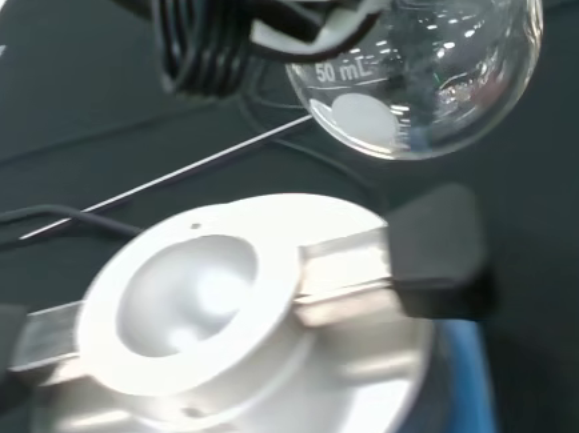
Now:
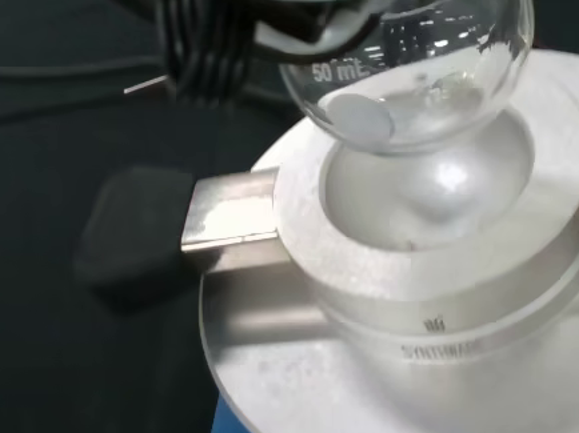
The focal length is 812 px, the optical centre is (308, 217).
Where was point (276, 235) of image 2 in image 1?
[79, 352]
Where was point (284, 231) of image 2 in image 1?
[86, 347]
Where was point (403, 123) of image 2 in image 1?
moved
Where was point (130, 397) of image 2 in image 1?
out of view
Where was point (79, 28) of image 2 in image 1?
out of view
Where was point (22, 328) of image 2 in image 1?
out of view
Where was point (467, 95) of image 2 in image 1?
moved
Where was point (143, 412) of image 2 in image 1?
out of view
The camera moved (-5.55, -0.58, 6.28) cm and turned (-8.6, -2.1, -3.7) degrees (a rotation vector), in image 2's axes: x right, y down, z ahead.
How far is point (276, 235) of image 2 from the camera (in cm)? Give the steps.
Match in image 1: (79, 352)
Lens distortion: small
With the camera's turn undone = (79, 352) rotated by (8.6, 2.1, 3.7) degrees = (109, 215)
Disparity in x = 109 - 276 = -167 px
Pixels from centre = 109 - 308 = -199 px
Depth = (focal length * move right - pixels from centre * move ahead) / disparity = (812 * (-5.55) - (-199) * 6.28) / (-167) = (-4506.6 - (-1249.72)) / (-167) = -3256.88 / (-167) = 19.5 cm
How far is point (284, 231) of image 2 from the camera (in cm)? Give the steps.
Match in image 1: (86, 347)
Lens distortion: small
With the camera's turn undone = (86, 347) rotated by (8.6, 2.1, 3.7) degrees = (116, 210)
Disparity in x = 116 - 284 = -168 px
Pixels from centre = 116 - 308 = -192 px
Depth = (focal length * move right - pixels from centre * move ahead) / disparity = (812 * (-5.55) - (-192) * 6.28) / (-168) = (-4506.6 - (-1205.76)) / (-168) = -3300.84 / (-168) = 19.6 cm
